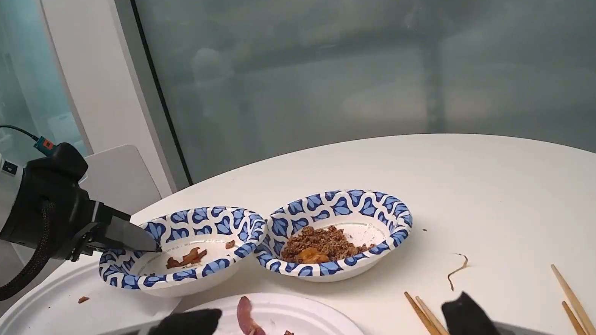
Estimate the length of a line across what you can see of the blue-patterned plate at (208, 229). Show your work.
Real size ≈ 18.3 cm
Opposite edges: (100, 276), (265, 229)
Size in the image = sqrt((265 - 100)^2 + (276 - 229)^2) = 172 px
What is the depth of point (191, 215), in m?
0.470
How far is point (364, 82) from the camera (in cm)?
89.6
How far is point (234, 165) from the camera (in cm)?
124.0
